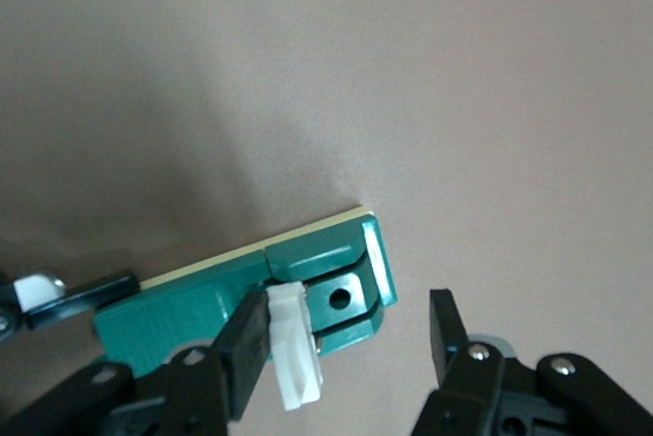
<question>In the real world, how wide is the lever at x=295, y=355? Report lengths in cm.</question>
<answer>1.5 centimeters</answer>
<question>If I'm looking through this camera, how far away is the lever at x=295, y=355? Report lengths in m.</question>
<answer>0.142 meters</answer>
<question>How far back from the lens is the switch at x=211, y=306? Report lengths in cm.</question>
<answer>18.2 centimeters</answer>
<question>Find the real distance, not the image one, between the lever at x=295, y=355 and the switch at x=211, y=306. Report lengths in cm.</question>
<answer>5.8 centimeters</answer>
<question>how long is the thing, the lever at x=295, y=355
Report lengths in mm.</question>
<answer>38 millimeters</answer>
